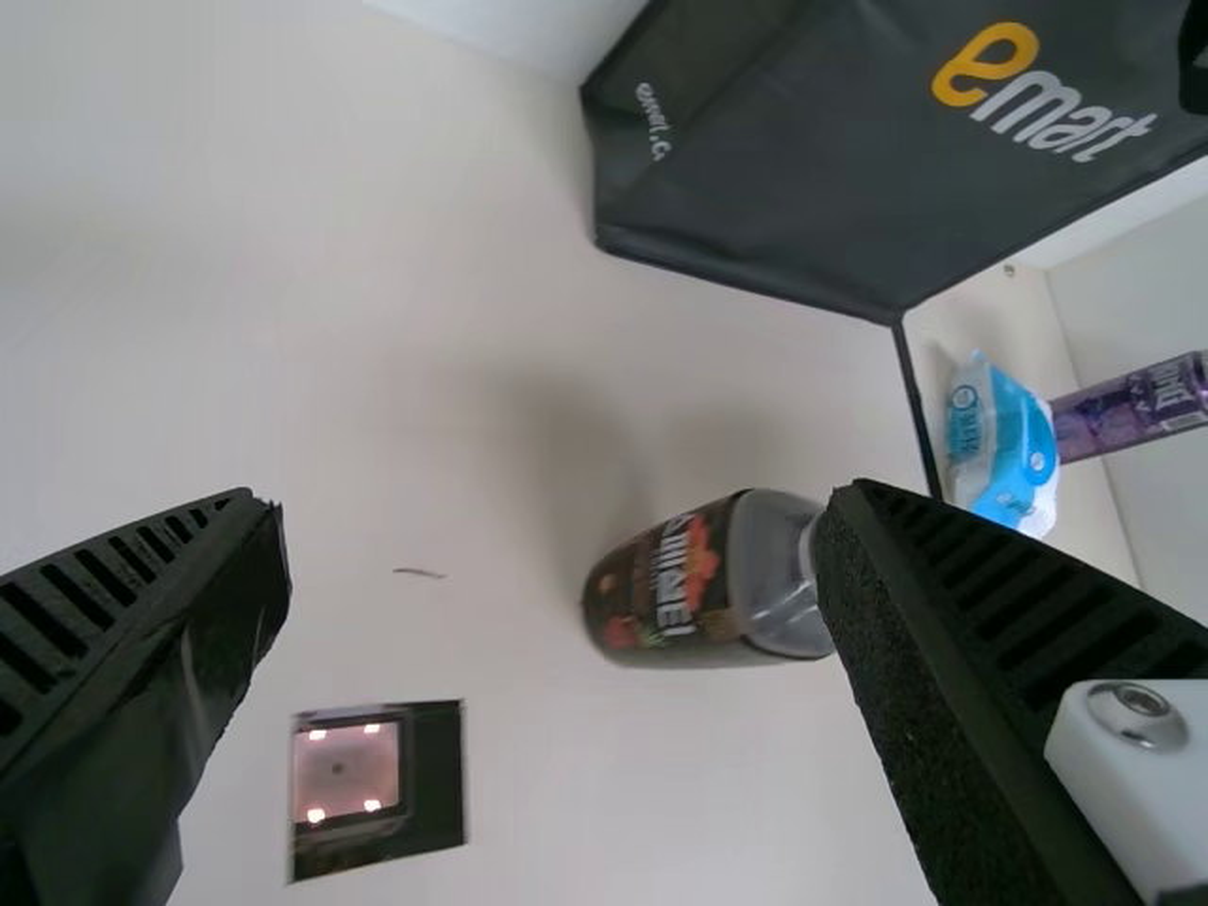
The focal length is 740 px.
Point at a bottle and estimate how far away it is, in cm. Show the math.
Position in the image: (710, 589)
Edge pixels: (700, 508), (711, 664)
Size in the image = √((711 - 700)² + (664 - 508)²) = 156 px
True size ≈ 6.4 cm
Distance from the camera = focal length · true size / size in the image = 740 · 6.4 / 156 = 30.4 cm
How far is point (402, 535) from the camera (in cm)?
33.7
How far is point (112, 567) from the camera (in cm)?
8.9
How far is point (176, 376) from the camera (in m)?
0.304
